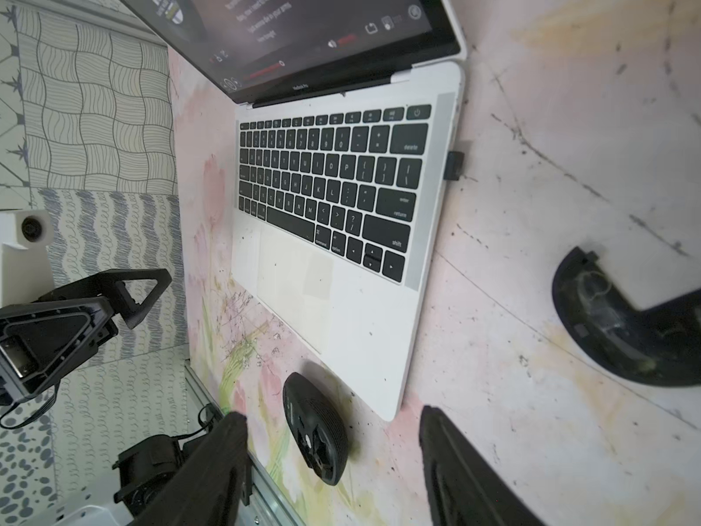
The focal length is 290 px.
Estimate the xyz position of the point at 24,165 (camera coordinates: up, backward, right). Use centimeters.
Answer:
(17.1, -51.2, -62.0)

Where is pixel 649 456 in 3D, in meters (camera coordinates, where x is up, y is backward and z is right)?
(-0.070, -0.124, 0.116)

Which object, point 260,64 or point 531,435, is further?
point 260,64

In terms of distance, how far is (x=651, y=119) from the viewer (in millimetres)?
115

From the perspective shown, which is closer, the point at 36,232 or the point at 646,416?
the point at 646,416

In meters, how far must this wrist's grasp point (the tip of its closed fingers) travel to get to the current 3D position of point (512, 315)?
0.108

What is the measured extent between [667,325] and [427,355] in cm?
10.8

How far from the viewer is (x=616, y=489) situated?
132 mm

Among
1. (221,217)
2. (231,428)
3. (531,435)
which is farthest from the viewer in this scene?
(221,217)

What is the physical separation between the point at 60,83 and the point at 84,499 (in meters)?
0.686

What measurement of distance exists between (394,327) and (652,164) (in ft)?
0.454

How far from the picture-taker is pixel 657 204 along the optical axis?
0.116 m

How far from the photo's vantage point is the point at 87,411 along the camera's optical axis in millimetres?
609

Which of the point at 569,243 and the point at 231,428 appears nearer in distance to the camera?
the point at 231,428

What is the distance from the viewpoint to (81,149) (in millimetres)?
566

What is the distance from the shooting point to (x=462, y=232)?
170mm

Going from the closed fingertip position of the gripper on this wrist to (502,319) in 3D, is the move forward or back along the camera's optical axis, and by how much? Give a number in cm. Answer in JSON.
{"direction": "forward", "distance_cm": 6.3}

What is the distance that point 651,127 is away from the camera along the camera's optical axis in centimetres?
11.5

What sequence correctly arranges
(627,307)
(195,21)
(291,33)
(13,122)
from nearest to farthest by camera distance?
(627,307) → (291,33) → (195,21) → (13,122)

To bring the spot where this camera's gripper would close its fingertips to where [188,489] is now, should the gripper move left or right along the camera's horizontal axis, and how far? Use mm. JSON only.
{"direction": "left", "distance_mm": 30}

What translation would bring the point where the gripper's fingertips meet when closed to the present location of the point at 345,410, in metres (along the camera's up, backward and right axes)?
(-0.073, -0.167, 0.000)

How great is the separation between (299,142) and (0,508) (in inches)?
34.42

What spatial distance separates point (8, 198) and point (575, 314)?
0.829 m

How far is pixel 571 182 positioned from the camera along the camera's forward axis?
133 mm

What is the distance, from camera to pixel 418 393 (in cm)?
20.2

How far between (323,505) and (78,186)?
707mm

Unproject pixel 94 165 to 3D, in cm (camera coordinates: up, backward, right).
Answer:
(19.3, -58.3, -54.5)
